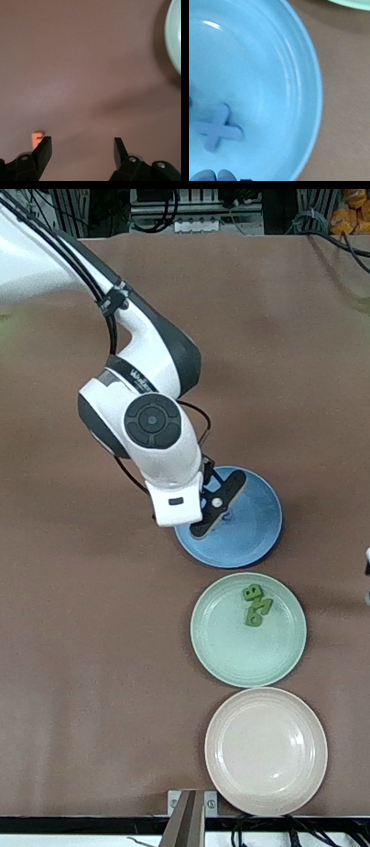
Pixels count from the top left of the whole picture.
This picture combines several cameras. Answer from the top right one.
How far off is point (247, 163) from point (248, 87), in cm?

5.9

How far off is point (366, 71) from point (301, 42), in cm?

5.8

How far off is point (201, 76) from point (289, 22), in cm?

7.8

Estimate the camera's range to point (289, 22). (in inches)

7.5

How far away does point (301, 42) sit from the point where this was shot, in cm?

19.3

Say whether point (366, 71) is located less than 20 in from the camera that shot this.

yes

